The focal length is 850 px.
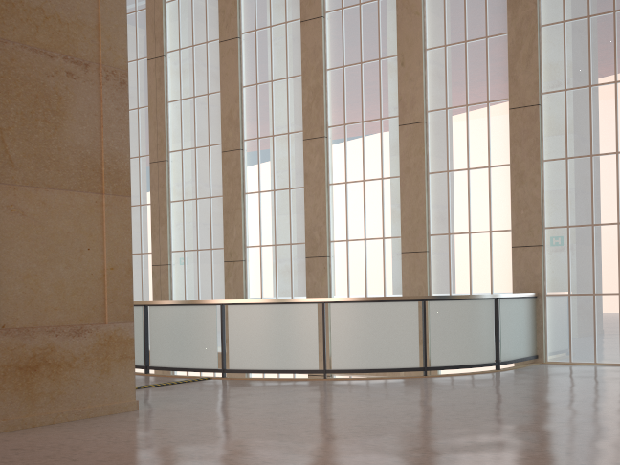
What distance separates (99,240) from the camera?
44.8ft

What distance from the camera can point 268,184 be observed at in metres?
26.4

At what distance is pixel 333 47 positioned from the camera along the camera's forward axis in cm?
2519

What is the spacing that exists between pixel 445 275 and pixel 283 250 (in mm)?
5607

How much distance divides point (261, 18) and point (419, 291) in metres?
10.1

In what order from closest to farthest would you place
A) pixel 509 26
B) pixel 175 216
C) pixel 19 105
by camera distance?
1. pixel 19 105
2. pixel 509 26
3. pixel 175 216

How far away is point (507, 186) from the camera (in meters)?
21.6

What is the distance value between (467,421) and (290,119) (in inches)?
620

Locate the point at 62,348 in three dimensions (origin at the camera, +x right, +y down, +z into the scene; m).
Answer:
(-3.74, 1.77, 12.90)

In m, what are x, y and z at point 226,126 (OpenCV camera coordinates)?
(-2.64, -3.33, 27.39)

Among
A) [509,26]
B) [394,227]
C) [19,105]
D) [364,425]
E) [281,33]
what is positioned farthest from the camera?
[281,33]

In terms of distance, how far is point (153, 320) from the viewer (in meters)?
20.2

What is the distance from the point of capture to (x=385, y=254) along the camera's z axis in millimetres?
23772

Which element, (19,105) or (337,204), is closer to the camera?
(19,105)

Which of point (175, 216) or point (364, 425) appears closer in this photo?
point (364, 425)

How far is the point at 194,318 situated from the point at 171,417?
6.50m

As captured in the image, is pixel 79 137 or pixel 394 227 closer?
pixel 79 137

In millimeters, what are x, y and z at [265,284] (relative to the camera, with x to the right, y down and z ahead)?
(-1375, 1627, 26336)

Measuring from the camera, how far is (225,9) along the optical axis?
90.6ft

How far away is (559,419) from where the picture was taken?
11716mm

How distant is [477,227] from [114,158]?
439 inches

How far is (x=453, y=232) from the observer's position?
22.5 metres

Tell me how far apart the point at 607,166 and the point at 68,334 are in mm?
13315
